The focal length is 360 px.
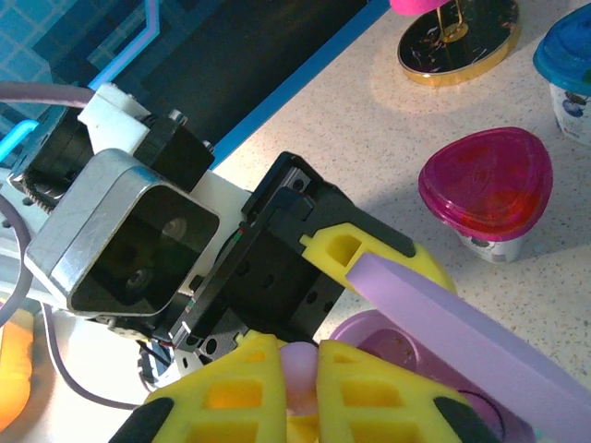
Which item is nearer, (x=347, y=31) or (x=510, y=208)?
(x=510, y=208)

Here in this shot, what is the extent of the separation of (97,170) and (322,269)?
76mm

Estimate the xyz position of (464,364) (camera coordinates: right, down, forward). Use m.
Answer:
(0.032, 0.027, 0.069)

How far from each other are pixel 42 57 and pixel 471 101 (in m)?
0.59

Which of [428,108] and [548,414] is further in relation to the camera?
[428,108]

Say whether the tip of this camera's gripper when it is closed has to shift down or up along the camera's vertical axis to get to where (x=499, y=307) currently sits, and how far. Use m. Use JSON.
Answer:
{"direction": "down", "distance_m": 0.041}

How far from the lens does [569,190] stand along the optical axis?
0.34m

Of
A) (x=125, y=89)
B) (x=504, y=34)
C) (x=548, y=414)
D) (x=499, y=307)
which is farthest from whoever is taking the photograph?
(x=125, y=89)

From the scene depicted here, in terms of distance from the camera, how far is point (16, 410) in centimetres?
59.4

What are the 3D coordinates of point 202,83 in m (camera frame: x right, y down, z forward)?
(-0.165, -0.249, 0.632)

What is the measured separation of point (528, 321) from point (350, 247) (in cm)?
26.6

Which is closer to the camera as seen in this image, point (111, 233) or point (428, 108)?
point (111, 233)

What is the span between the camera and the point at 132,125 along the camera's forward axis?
11.2cm

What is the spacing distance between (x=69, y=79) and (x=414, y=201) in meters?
0.53

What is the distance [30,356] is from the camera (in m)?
0.65

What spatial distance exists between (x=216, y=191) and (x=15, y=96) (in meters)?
0.07

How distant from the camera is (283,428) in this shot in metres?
0.06

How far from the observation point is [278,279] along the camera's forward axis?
0.516 ft

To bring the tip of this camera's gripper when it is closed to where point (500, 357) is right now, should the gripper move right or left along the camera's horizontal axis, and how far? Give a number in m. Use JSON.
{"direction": "right", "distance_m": 0.036}

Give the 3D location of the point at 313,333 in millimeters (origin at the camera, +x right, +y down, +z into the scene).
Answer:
(8, 52, 173)

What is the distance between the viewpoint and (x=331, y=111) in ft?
1.87

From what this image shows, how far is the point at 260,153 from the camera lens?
611 mm

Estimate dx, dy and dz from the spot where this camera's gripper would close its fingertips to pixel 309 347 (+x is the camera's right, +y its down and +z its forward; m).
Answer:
(0.002, -0.006, -0.008)

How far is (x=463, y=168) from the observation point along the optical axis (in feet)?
0.95

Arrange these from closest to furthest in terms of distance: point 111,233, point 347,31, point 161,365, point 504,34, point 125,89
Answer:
1. point 111,233
2. point 504,34
3. point 161,365
4. point 125,89
5. point 347,31

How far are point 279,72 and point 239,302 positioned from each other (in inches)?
24.68

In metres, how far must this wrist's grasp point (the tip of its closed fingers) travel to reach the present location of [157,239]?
0.05
